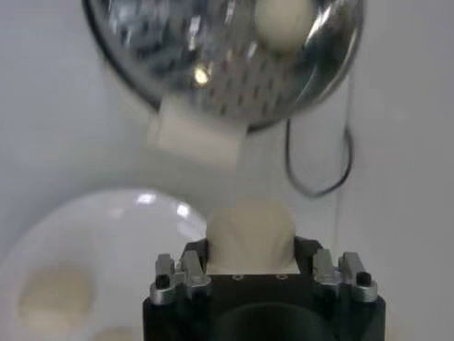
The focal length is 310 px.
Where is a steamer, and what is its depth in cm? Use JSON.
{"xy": [219, 56], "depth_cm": 35.0}
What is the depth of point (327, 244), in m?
0.56
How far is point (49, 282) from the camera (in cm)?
39.4
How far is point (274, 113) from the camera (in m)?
0.36
